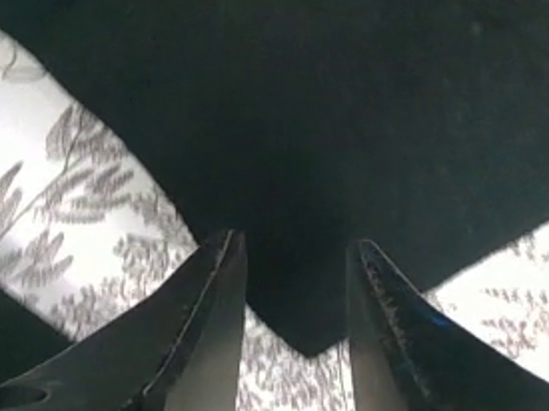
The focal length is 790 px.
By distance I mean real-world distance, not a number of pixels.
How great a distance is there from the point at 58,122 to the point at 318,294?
2.95 inches

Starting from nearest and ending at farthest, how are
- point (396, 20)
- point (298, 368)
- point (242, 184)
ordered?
point (396, 20) < point (242, 184) < point (298, 368)

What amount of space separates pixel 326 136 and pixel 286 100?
0.040 ft

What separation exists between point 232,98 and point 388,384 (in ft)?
0.308

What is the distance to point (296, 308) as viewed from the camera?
20.1 centimetres

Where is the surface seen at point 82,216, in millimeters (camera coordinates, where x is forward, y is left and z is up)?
(193, 47, -2)

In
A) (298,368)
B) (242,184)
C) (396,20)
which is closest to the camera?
(396,20)

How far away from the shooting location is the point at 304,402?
0.776ft

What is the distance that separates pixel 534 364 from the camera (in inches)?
8.85

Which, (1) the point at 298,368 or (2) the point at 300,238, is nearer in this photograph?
(2) the point at 300,238

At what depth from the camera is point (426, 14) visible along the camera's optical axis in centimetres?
15.2

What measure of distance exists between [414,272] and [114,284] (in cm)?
7.7

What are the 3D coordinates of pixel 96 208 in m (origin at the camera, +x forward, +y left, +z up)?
(0.191, 0.043, 0.000)

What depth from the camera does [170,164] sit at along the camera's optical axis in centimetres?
18.1

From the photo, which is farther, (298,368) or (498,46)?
(298,368)

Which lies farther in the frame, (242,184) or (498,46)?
(242,184)

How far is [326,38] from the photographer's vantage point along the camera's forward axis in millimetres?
156

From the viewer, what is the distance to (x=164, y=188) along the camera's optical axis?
186 mm

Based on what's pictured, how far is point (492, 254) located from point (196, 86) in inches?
3.20

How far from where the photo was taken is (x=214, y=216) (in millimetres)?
187

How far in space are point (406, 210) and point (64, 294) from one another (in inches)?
3.65

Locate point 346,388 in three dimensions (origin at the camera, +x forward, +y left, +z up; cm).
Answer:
(23.2, -2.1, -5.3)

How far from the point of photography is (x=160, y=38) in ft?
0.517
